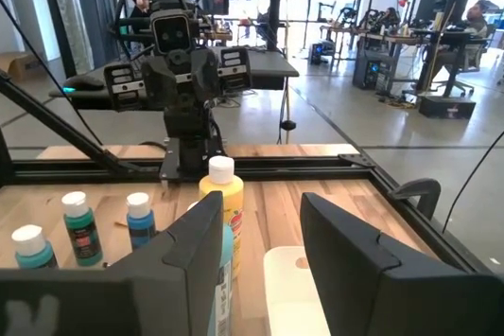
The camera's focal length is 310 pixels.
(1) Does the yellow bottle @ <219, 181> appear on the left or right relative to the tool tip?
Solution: Left.
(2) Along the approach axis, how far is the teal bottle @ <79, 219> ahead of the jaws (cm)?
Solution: 23.2 cm.
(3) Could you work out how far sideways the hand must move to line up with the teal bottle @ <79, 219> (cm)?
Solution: Left 20.5 cm.
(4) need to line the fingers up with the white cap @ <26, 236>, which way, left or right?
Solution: Left.
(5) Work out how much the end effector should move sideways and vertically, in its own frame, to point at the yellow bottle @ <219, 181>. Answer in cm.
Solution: Left 3.0 cm and down 7.2 cm.
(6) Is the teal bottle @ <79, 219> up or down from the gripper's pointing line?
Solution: Down.
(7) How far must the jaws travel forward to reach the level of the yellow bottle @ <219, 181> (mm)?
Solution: 202 mm.
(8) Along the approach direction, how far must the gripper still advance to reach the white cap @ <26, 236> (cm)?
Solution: 17.0 cm.
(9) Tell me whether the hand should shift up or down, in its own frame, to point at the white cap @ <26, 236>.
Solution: Down.
